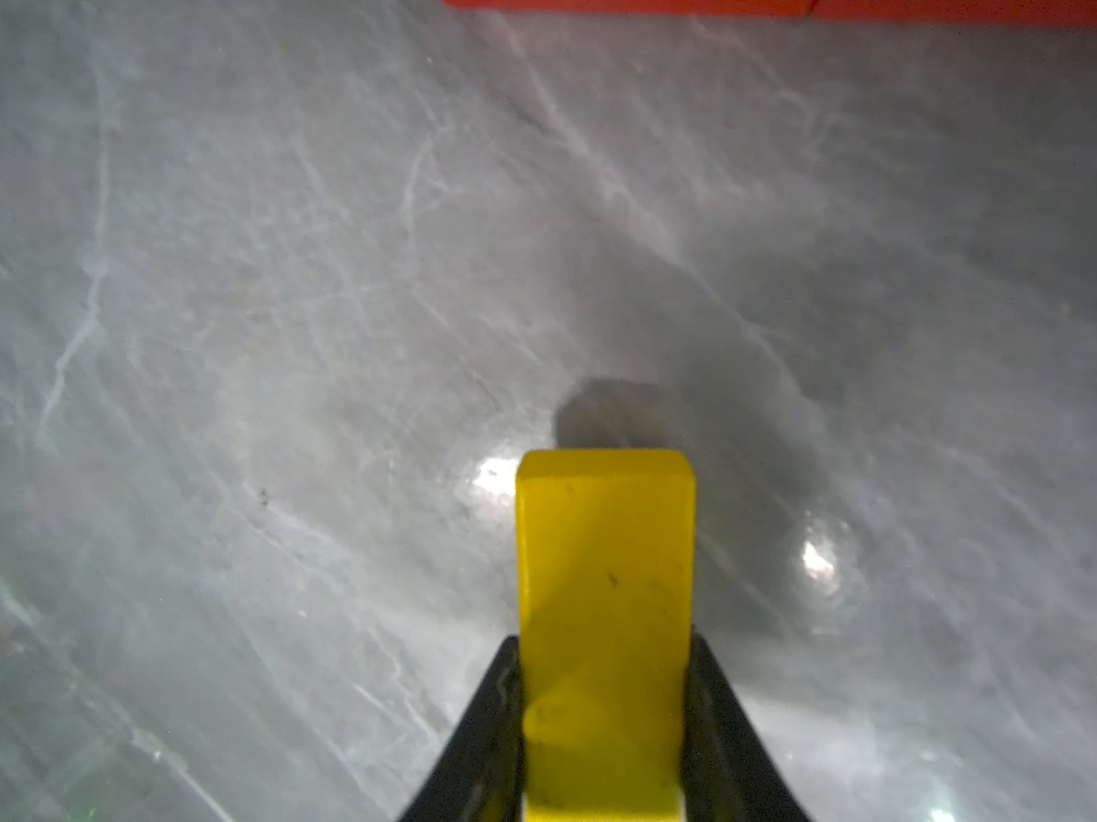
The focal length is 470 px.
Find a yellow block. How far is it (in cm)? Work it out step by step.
Pixel: (604, 505)
Edge pixels: (521, 635), (690, 635)
Span in pixels = 690 - 521 = 169 px
True span ≈ 3.0 cm
Distance = focal length * true span / span in pixels = 470 * 3.0 / 169 = 8.3 cm
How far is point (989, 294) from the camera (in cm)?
7.8
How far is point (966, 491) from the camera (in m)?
0.085
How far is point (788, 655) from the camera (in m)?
0.099
